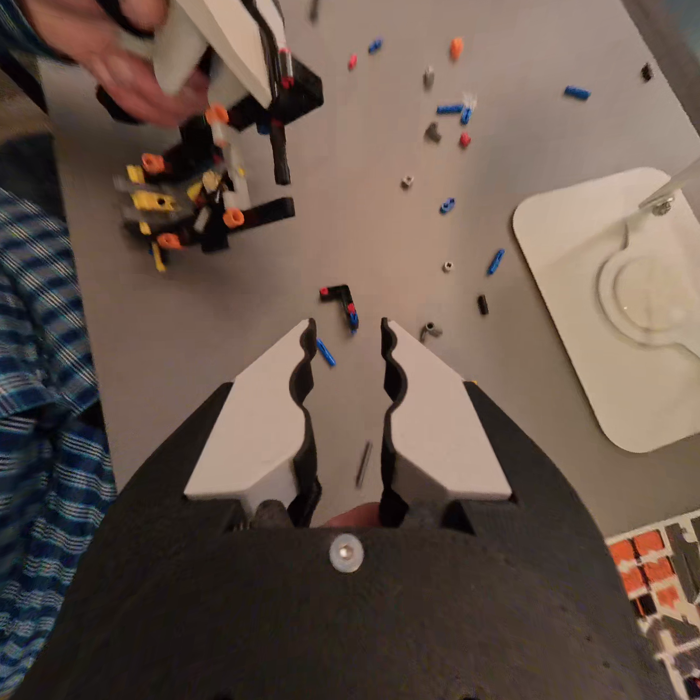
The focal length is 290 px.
Distance of the grey table at <378, 234> from the lens?
~24.9 cm
What's the depth to the surface at <94, 585>?
~4.9 cm
Figure out the depth difference between the surface at <139, 249> and the closer surface at <449, 406>
~14.9 cm
